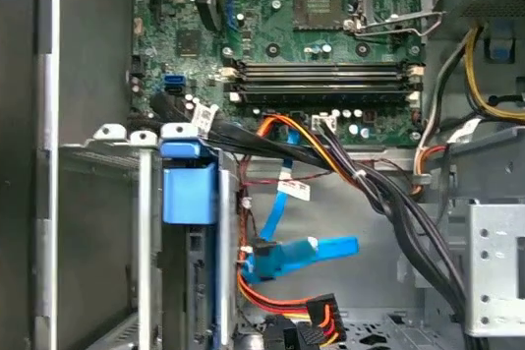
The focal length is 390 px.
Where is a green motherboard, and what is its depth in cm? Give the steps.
Location: (284, 5)
Edges: (134, 50), (421, 50)
Span in pixels = 421 - 134 = 287 px
Actual span ≈ 24.1 cm
Depth = focal length × actual span / span in pixels = 390 × 24.1 / 287 = 32.7 cm
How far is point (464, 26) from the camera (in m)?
0.309
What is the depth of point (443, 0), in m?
0.297
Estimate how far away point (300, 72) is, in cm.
31.7
